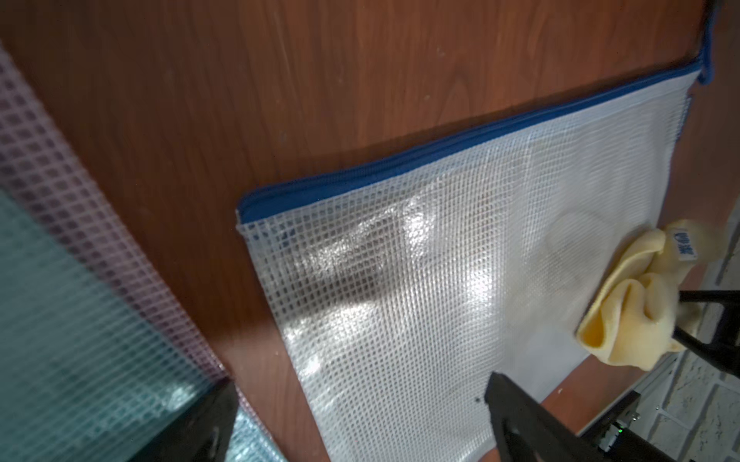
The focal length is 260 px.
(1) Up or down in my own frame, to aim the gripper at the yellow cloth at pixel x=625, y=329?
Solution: In the gripper frame, the vertical direction toward the yellow cloth at pixel x=625, y=329 is down.
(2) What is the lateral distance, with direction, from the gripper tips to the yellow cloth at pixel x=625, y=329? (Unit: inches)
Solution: Roughly 9.2in to the right for the yellow cloth at pixel x=625, y=329.
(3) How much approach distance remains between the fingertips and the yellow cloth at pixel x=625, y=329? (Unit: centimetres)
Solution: Around 10.8cm to go.
